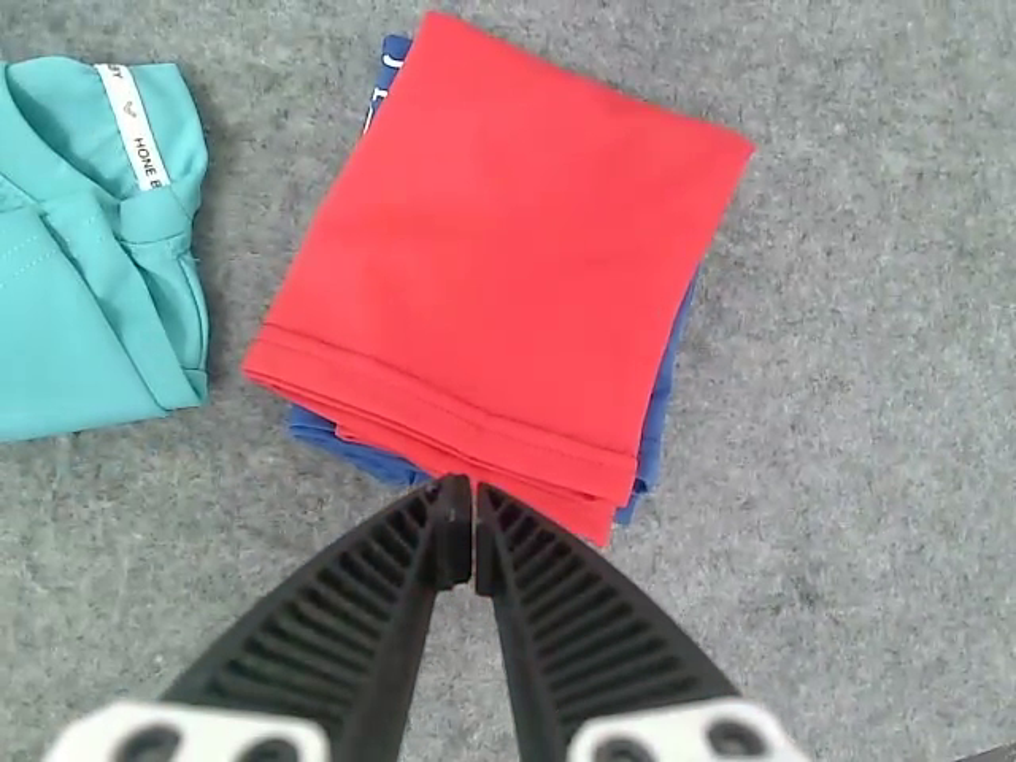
**What's the distance to the square-folded red shirt at pixel [473, 308] from the camera position in centimeters? Answer in a sentence.**
In this image, the depth of the square-folded red shirt at pixel [473, 308] is roughly 24.9 cm.

**For a two-finger grasp, how wide is the square-folded red shirt at pixel [473, 308] in centimeters? Answer in a sentence.**
The breadth of the square-folded red shirt at pixel [473, 308] is about 13.0 cm.

**How far is the square-folded red shirt at pixel [473, 308] to the small tag at pixel [118, 80] in centimeters? Answer in a sentence.**
The square-folded red shirt at pixel [473, 308] and the small tag at pixel [118, 80] are 15.5 cm apart.

